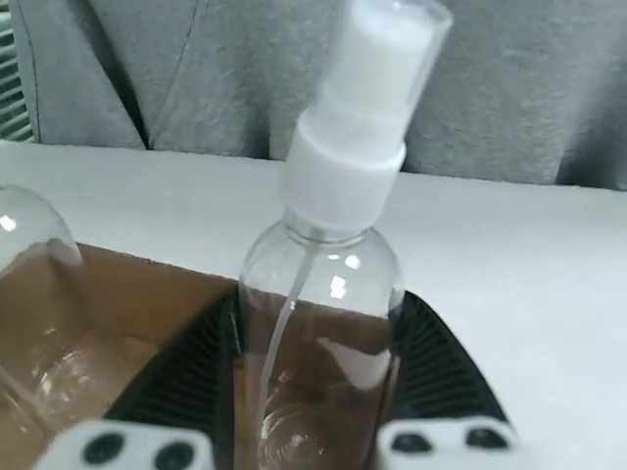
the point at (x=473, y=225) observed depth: 30.9 cm
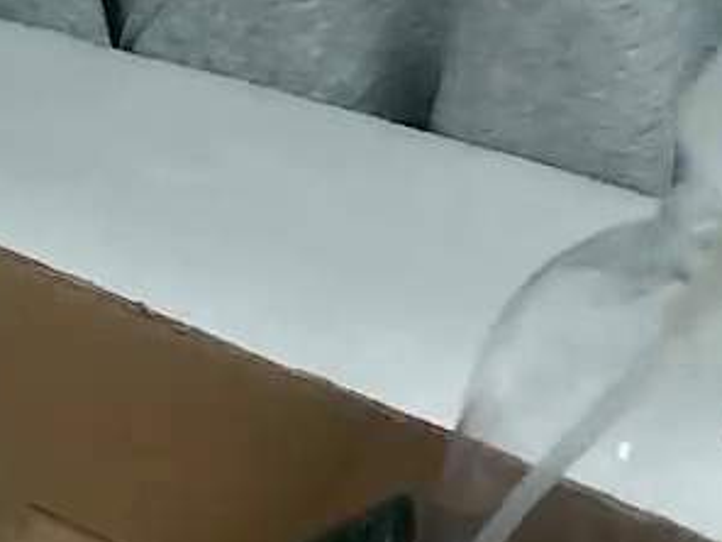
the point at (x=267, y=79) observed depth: 47.9 cm
